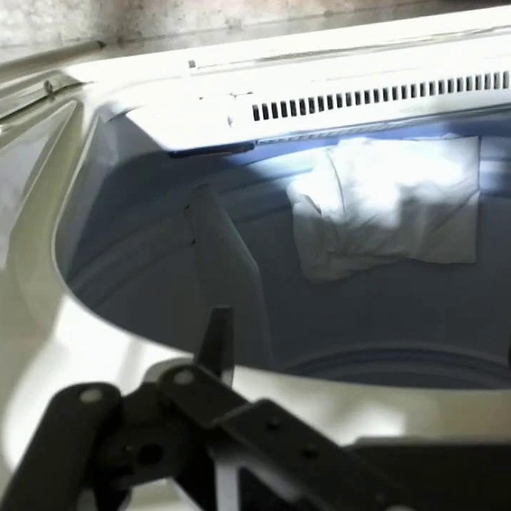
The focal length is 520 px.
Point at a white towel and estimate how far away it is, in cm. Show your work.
Position in the image: (387, 212)
Opposite edges: (292, 216), (479, 191)
Size in the image = sqrt((479 - 292)^2 + (216 - 191)^2) = 189 px
Actual size: about 26.6 cm
Distance = focal length * actual size / size in the image = 520 * 26.6 / 189 = 73.2 cm
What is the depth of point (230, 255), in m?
0.713
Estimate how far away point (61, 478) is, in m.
0.085
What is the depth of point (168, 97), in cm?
49.2
